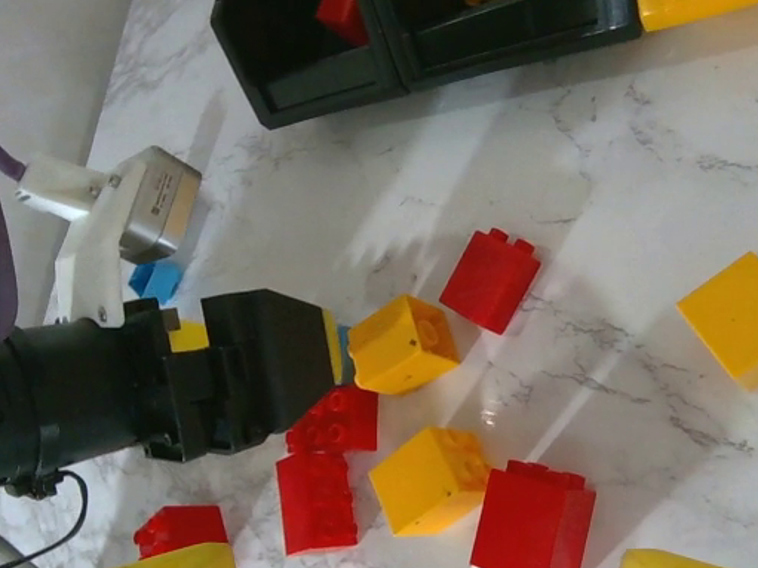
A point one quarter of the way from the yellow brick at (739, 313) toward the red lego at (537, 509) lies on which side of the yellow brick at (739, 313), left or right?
Left.
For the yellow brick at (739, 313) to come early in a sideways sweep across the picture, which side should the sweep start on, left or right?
Right.
